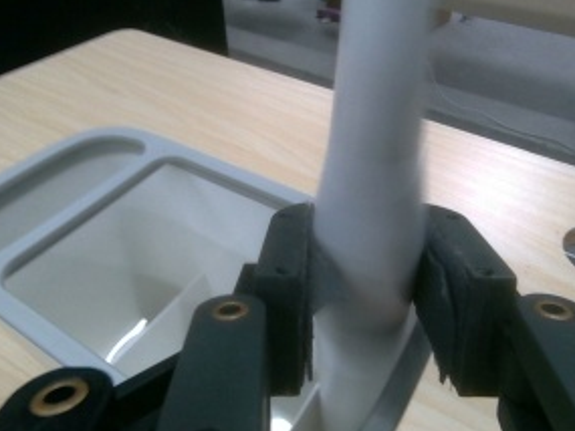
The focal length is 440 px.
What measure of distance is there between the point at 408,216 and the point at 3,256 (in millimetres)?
114

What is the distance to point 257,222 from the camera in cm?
16.2

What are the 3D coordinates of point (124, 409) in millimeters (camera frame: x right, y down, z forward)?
(-23, 27, 64)

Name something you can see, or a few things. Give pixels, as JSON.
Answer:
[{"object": "handle", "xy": [378, 119]}]

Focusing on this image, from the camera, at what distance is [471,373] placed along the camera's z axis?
7.4 cm

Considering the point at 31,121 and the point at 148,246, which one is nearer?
the point at 148,246

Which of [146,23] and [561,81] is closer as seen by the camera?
[146,23]

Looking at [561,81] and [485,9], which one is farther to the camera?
[561,81]

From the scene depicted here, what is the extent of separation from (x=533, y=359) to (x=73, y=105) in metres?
0.43

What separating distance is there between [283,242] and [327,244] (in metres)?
0.01

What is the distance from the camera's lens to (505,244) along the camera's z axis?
0.885ft

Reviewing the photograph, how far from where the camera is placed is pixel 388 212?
86mm

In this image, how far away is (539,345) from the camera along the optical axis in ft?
0.19

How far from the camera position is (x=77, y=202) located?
148 mm

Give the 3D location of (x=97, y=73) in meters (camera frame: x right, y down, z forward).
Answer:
(-0.187, -0.141, 0.448)

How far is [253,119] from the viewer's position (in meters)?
0.38

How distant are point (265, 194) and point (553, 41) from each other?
2.26 m

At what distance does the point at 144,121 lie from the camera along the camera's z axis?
387mm
